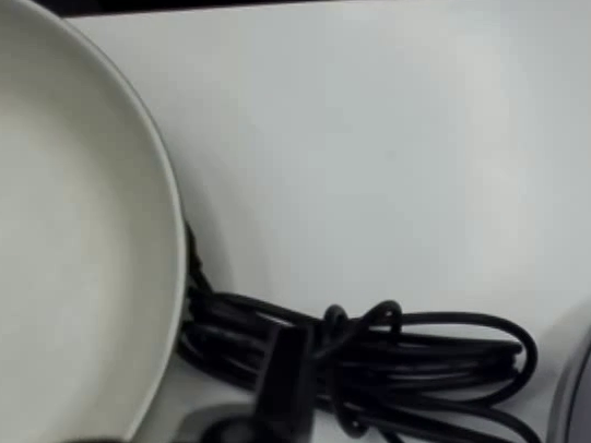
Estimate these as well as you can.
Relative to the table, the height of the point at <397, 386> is 3.0cm.
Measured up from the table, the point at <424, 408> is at 2.5cm.
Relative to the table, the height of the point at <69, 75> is 3.2cm.
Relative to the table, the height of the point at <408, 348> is 2.8cm.
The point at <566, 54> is 0.0cm above the table.
